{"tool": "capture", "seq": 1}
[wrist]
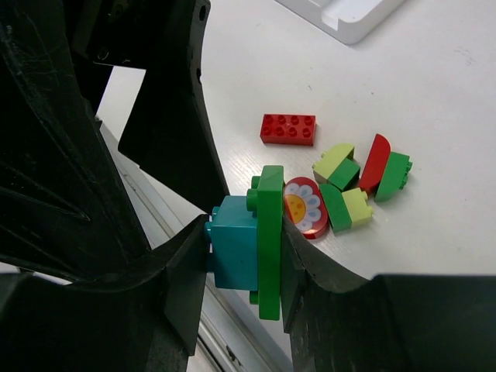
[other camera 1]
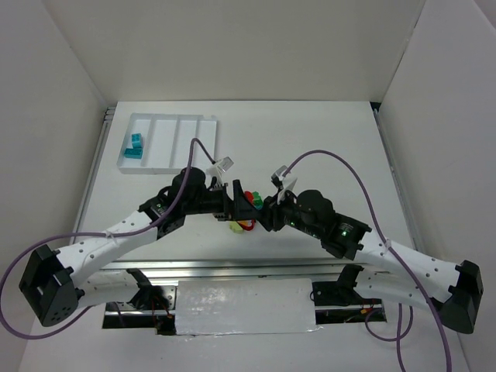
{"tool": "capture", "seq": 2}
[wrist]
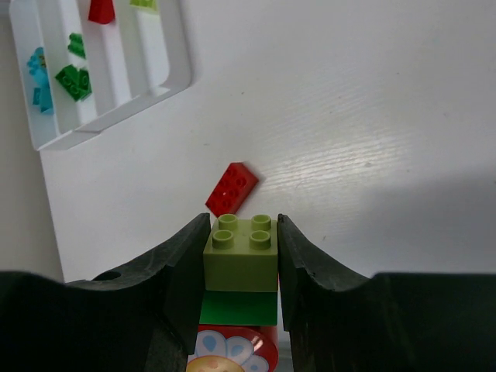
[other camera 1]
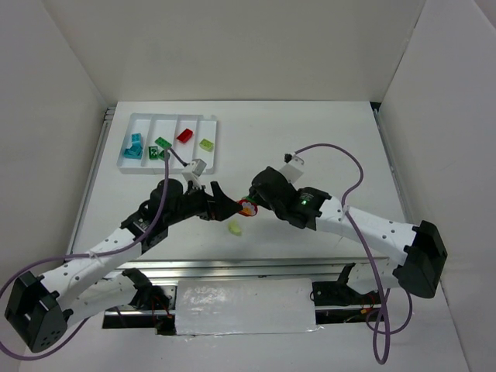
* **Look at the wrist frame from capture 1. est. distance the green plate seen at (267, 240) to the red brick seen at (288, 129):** 253 millimetres.
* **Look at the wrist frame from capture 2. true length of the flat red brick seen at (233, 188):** 66 millimetres.
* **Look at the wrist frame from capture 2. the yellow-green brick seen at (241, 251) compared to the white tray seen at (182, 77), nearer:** The yellow-green brick.
